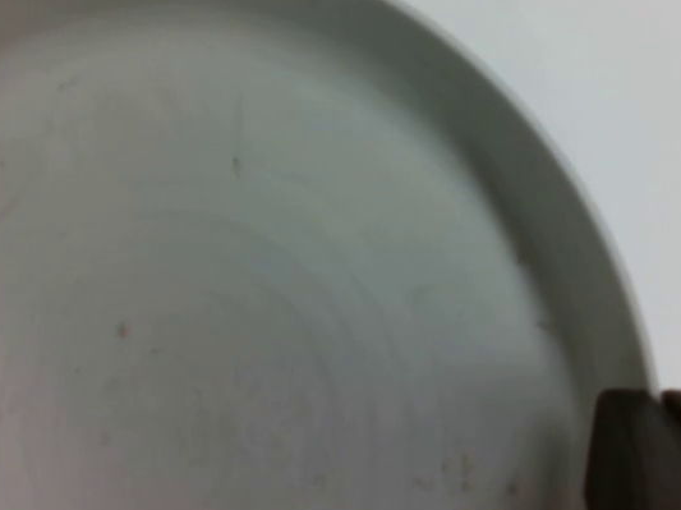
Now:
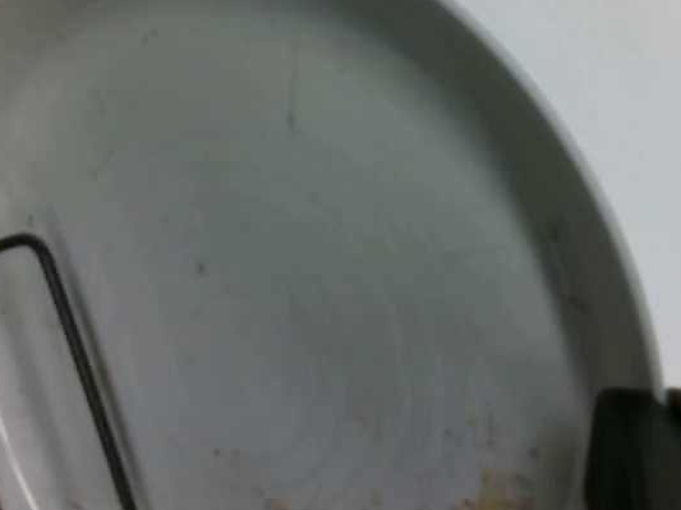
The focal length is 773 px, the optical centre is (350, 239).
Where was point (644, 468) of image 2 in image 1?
on the gripper
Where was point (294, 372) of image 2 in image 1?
out of view
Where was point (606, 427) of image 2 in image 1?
on the gripper
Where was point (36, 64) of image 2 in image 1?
out of view
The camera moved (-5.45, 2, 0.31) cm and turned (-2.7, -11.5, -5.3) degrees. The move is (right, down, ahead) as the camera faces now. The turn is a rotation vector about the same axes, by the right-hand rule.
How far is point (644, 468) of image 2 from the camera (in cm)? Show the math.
Same point in image 1: it moves with the camera, so can't triangulate
Depth ~ 9.1 cm
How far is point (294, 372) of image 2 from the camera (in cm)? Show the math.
Same point in image 1: out of view, so can't triangulate
Depth ~ 17.1 cm
